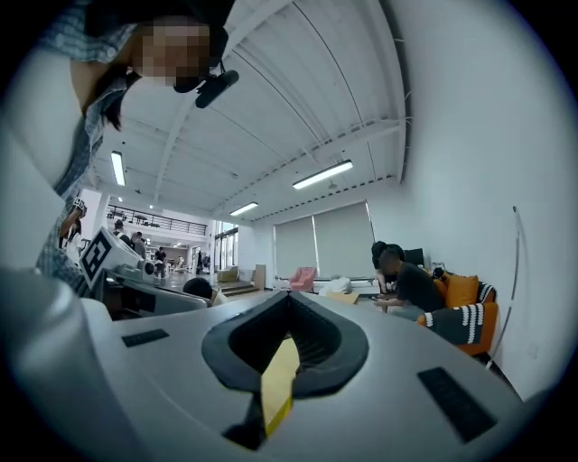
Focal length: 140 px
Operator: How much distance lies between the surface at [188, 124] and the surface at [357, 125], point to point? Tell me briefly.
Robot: Close to 2.45 m.
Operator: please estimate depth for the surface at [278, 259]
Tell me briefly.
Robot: Depth: 4.88 m.
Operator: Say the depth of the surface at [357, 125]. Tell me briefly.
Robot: Approximately 1.66 m.
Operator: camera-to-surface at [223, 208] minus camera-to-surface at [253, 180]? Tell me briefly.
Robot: The surface at [223, 208] is farther by 0.93 m.
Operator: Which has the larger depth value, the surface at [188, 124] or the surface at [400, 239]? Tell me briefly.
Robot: The more distant is the surface at [400, 239].
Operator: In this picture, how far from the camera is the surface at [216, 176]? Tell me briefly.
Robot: Approximately 2.71 m.
